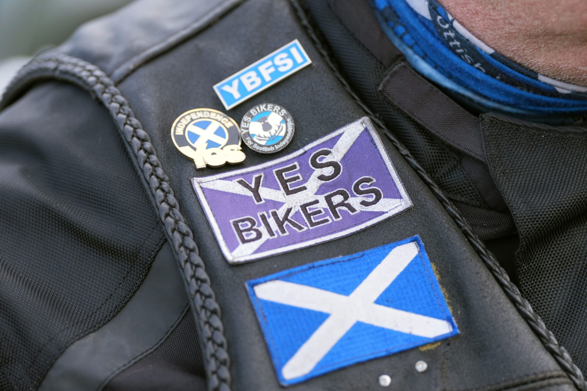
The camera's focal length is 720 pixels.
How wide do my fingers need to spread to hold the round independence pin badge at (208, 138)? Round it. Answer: about 1 inch
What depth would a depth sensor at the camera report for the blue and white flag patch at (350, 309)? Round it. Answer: about 11 inches
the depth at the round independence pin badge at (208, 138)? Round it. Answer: about 12 inches
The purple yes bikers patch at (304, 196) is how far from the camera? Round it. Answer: about 12 inches
